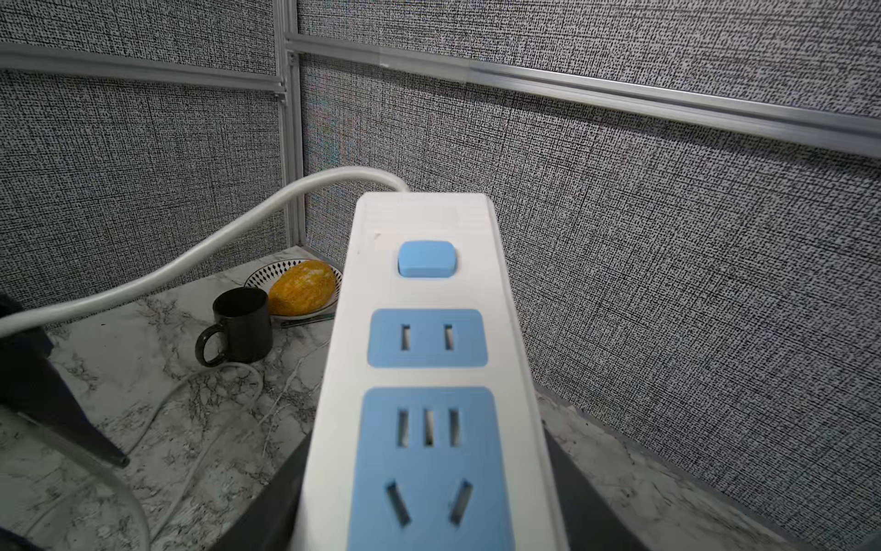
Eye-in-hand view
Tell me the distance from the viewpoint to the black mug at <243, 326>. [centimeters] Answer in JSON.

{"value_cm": 51.6}

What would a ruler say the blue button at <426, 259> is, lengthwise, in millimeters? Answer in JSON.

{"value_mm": 21}

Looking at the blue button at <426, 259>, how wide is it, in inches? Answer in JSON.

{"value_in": 0.5}

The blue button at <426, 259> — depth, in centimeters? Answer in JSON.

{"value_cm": 11.0}

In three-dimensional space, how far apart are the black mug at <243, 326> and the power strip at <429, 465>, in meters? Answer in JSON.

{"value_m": 0.541}

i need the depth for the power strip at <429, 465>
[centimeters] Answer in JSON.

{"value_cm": 7.6}

